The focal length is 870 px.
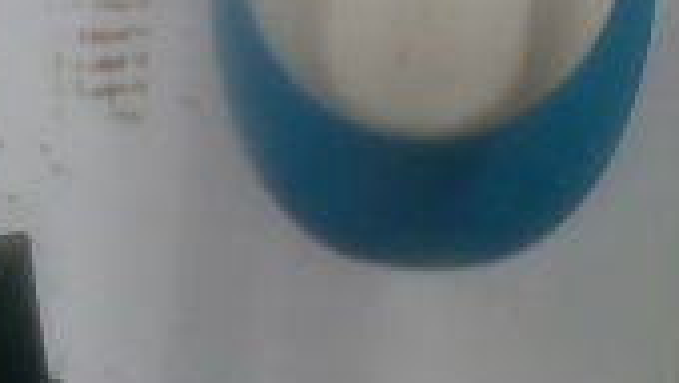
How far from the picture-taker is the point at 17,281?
8.9 centimetres

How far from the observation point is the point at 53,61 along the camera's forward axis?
360 mm

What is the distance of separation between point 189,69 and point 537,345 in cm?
17.8

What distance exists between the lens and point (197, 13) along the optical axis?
353mm

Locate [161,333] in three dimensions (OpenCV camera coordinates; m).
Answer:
(-0.074, 0.059, 0.359)

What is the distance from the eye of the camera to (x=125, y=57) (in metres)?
0.356

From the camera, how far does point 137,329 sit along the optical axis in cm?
36.0

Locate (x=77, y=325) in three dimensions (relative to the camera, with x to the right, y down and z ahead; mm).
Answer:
(-110, 57, 363)

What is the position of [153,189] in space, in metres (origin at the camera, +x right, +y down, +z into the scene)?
(-0.076, 0.000, 0.357)

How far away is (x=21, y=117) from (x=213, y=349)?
125 mm

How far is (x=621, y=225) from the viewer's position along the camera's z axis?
0.338 m

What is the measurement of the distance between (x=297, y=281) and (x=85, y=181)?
0.319ft

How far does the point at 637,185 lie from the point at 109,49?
21.7 cm

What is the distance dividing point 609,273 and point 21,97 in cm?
24.9

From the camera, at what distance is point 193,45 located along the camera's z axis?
1.159 feet

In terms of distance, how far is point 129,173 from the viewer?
35.8 cm

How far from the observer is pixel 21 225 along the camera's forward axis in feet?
1.195
